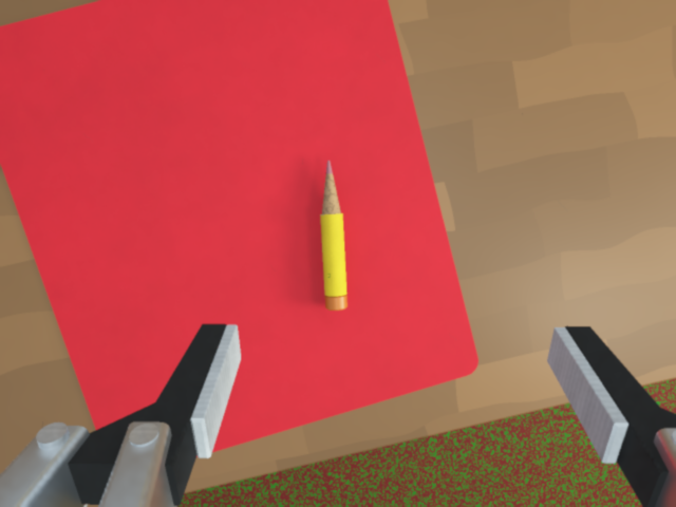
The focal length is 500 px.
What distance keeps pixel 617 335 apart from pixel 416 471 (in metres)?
1.05

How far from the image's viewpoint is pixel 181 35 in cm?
32.4

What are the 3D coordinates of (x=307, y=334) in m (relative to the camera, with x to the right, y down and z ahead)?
(-0.021, 0.056, 0.351)

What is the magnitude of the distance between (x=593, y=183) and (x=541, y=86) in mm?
78

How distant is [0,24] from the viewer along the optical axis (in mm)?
316

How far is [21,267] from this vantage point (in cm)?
33.3

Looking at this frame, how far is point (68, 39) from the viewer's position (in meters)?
0.32

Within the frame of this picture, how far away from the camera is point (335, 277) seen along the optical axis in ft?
1.09

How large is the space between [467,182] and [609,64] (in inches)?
5.01

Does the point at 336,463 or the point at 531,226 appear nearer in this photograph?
the point at 531,226

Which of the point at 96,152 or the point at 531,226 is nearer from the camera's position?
the point at 96,152

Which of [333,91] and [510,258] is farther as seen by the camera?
[510,258]

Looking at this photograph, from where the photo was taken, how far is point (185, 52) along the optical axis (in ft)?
1.07

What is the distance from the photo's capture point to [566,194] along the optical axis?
1.166 feet

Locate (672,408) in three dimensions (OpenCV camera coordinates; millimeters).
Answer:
(884, 409, 1332)

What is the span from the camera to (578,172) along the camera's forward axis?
35.4cm

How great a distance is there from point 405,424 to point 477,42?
27.0cm

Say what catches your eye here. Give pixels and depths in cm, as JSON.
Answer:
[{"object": "marker", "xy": [333, 246], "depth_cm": 33.1}]
